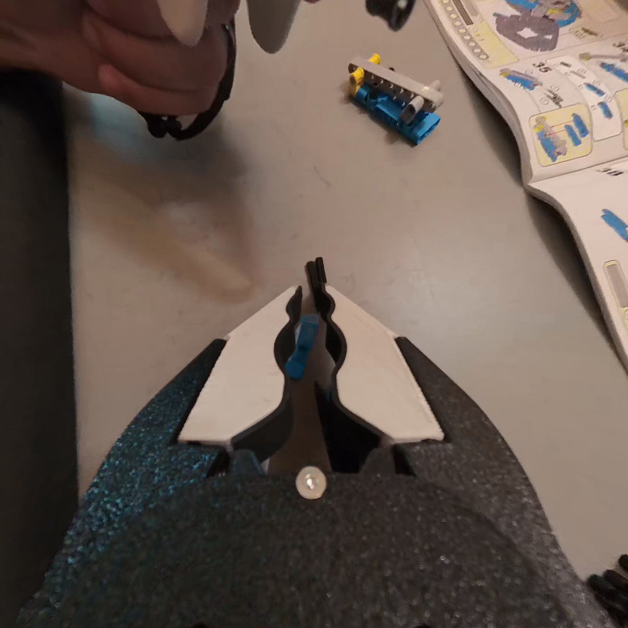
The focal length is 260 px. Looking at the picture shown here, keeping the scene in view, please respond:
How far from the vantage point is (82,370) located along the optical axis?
15.2cm

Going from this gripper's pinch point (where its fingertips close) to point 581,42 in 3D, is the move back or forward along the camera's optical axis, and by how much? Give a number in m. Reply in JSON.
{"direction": "forward", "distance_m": 0.033}

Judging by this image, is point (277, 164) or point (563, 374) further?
point (277, 164)

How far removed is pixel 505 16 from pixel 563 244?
18.5cm

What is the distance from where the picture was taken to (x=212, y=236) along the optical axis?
16.9 cm

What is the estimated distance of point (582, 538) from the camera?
128 millimetres

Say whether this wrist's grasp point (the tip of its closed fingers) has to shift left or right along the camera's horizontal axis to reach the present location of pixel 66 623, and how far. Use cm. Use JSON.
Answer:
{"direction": "left", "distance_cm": 3.4}

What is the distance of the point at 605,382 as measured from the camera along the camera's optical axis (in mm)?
143

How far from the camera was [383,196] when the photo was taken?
17.2cm

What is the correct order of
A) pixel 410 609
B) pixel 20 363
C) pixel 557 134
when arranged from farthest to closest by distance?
pixel 557 134 > pixel 20 363 > pixel 410 609

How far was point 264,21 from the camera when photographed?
0.093 meters

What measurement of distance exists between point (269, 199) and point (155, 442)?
0.506 ft

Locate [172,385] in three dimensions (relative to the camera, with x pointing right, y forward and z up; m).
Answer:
(-0.041, 0.077, -0.021)

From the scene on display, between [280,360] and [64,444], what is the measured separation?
13.6 cm

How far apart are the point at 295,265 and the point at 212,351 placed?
89mm

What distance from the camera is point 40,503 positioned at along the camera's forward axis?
125mm

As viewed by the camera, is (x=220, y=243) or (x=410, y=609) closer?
(x=410, y=609)

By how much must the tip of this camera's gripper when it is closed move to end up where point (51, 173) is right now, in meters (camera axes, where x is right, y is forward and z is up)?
(-0.168, 0.017, 0.075)

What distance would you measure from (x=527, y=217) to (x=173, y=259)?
0.225 m

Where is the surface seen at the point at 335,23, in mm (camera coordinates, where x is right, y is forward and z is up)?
(16, 205, 226)

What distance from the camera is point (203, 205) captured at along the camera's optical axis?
0.570 feet

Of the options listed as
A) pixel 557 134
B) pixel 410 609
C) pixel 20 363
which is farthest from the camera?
pixel 557 134

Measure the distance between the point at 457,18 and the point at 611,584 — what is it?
0.357 m

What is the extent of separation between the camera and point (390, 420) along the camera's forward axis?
6.7cm

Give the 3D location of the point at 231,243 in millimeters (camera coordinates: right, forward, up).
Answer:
(-52, 167, 45)

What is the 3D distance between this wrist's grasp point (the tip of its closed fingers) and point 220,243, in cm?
6.7

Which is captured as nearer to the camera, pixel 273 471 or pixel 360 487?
pixel 360 487
